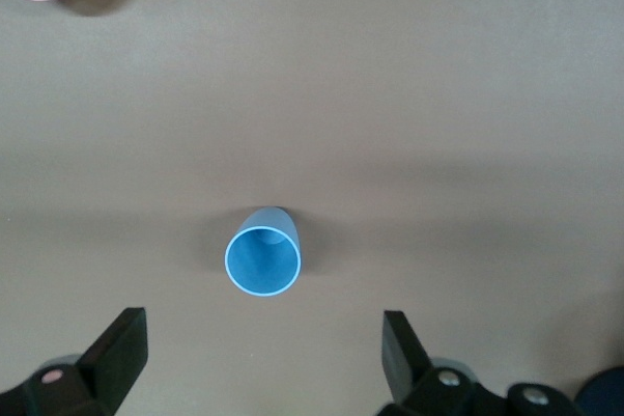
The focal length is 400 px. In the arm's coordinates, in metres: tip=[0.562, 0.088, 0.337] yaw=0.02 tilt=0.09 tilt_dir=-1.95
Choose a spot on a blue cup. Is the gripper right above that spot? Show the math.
Blue cup: pixel (263, 255)
Spot straight below the gripper: (293, 167)
Error right in the image ≈ -0.036 m
Error up in the image ≈ -0.103 m
Image right, in the arm's axes = (cos(yaw), sin(yaw)) = (cos(0.02), sin(0.02)) = (1.000, 0.020)
Image up, in the arm's axes = (-sin(yaw), cos(yaw)) = (-0.020, 1.000)
Move = error right × image right + error up × image up = -0.036 × (1.000, 0.020) + (-0.103) × (-0.020, 1.000) = (-0.034, -0.104) m
Target = tip + move = (0.562, 0.088) + (-0.034, -0.104) = (0.528, -0.016) m
Distance to move = √((-0.034)² + (-0.104)²) = 0.109 m
Lined up (within 0.02 m)? 0.109 ≥ 0.02, so no
